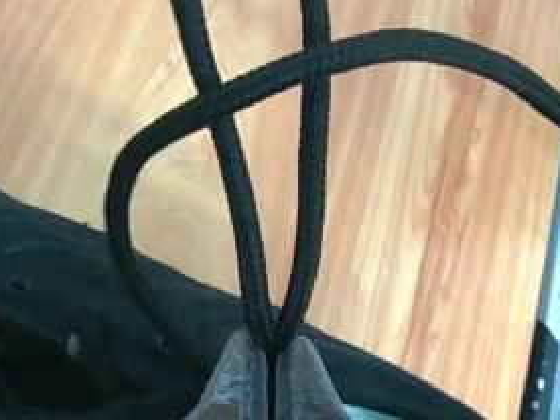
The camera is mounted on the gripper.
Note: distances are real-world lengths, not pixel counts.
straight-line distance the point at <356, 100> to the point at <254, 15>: 2in
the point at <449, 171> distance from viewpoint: 15in
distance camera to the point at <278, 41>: 13in
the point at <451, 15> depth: 16in
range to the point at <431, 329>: 14in
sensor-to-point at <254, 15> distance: 13in
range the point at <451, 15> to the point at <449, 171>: 3in
